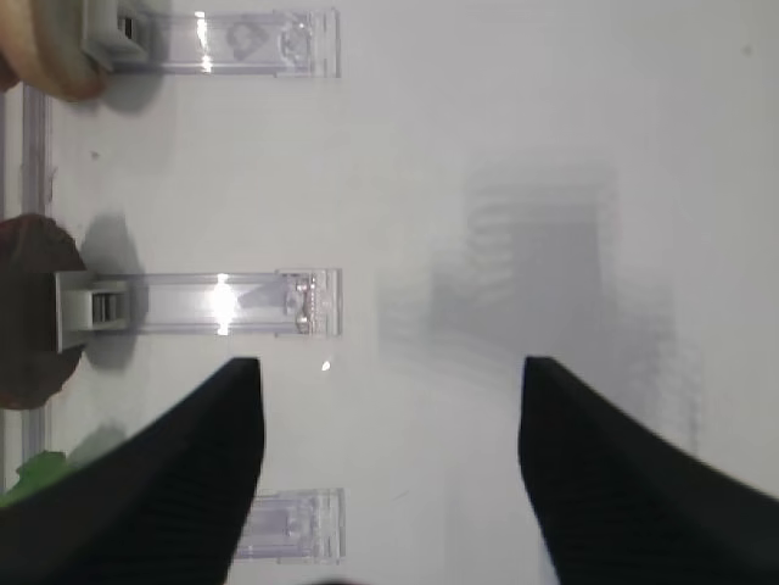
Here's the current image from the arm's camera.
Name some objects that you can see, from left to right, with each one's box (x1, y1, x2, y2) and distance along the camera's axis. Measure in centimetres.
1. brown round object: [0, 214, 85, 410]; 27.5 cm
2. clear plastic holder: [96, 269, 341, 336]; 34.2 cm
3. clear plastic holder: [105, 4, 341, 78]; 34.1 cm
4. clear plastic holder: [236, 489, 346, 564]; 34.4 cm

